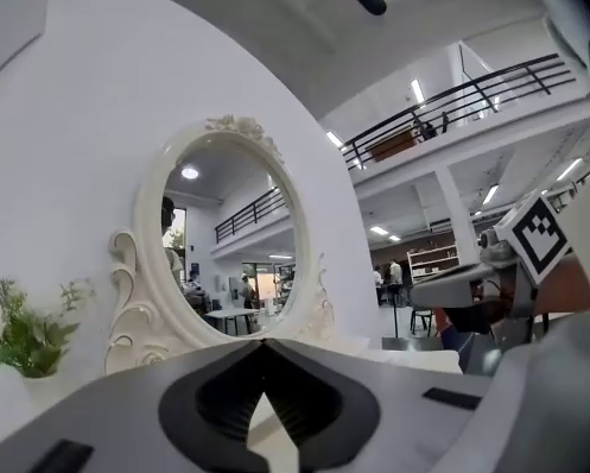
Question: Where along the depth axis is the surface at <291, 307>, counting from the camera, in centimeters? Answer in a sentence.
Answer: The surface at <291, 307> sits 52.0 cm from the camera.

Question: Where along the depth axis is the surface at <366, 315>, counting from the camera, in centimeters? Answer in a sentence.
Answer: The surface at <366, 315> sits 92.5 cm from the camera.

Question: Where along the depth axis is the surface at <169, 243>, counting from the camera, in centimeters? Answer in a sentence.
Answer: The surface at <169, 243> sits 29.3 cm from the camera.

